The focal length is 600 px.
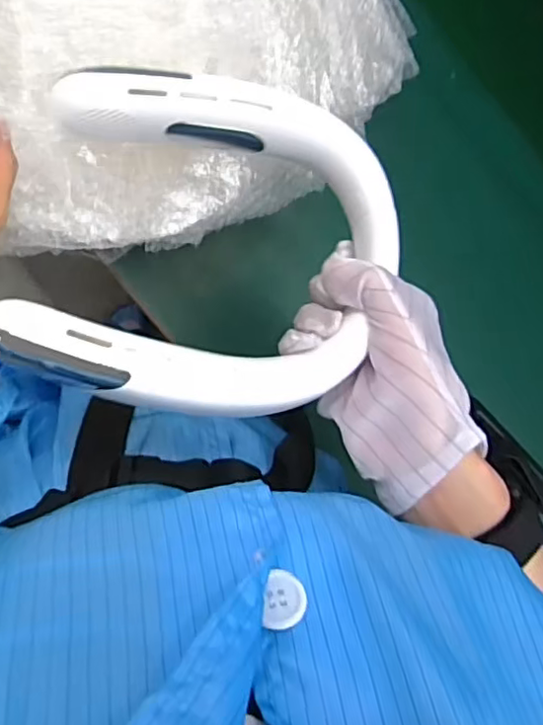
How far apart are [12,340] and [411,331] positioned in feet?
0.620

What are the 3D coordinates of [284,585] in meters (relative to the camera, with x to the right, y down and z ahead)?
(0.003, 0.073, 0.228)

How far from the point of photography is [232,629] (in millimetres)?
188

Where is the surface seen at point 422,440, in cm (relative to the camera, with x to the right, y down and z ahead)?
(6.7, 3.1, 29.3)

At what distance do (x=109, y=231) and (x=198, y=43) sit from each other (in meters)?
0.138

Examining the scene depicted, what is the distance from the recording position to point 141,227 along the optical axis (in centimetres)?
38.8

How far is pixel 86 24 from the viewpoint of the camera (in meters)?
0.327

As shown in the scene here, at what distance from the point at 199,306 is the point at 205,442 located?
17.7 cm

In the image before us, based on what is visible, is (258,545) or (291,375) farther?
(291,375)

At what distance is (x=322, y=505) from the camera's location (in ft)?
0.866

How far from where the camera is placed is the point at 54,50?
12.97 inches

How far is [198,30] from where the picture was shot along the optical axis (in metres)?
0.347

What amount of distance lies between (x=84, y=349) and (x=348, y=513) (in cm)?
13.7

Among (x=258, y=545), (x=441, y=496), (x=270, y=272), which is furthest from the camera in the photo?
(x=270, y=272)

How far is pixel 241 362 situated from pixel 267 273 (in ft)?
0.796

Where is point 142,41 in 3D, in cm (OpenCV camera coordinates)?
(-8.2, -20.4, 34.6)

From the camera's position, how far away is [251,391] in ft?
1.014

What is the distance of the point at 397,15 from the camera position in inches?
20.62

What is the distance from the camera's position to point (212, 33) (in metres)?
0.349

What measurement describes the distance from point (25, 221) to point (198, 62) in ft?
0.512

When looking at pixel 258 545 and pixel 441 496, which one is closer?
pixel 258 545

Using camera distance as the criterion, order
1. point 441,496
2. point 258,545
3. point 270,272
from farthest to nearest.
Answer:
point 270,272
point 441,496
point 258,545
